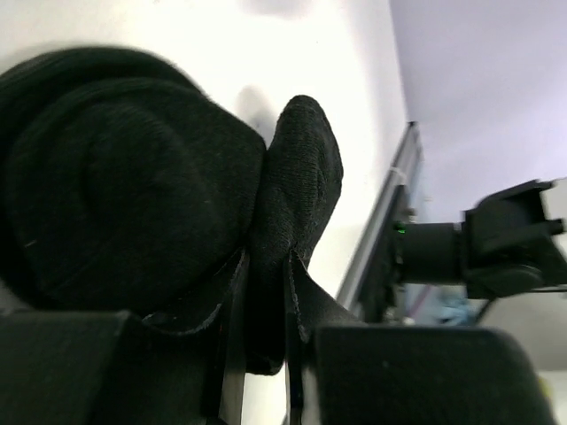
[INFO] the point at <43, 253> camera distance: 7.8 centimeters
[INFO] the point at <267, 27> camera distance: 18.4 centimeters
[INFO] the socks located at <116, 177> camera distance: 9.1 centimeters
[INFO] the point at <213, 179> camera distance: 12.1 centimeters
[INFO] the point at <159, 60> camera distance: 11.5 centimeters
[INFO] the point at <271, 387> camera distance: 17.2 centimeters
